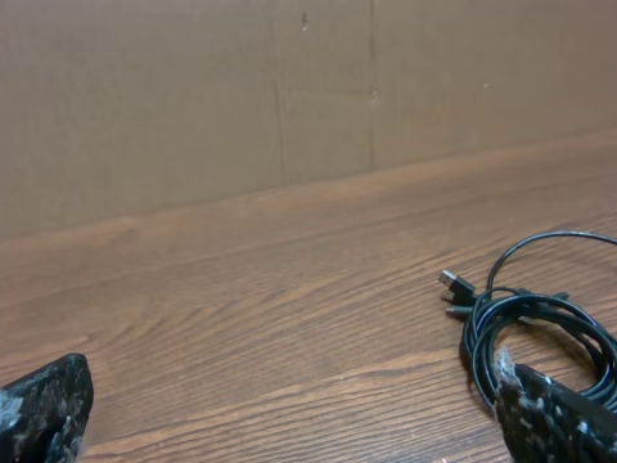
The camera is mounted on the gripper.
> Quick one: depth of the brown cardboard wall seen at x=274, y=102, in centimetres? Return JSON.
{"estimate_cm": 58}
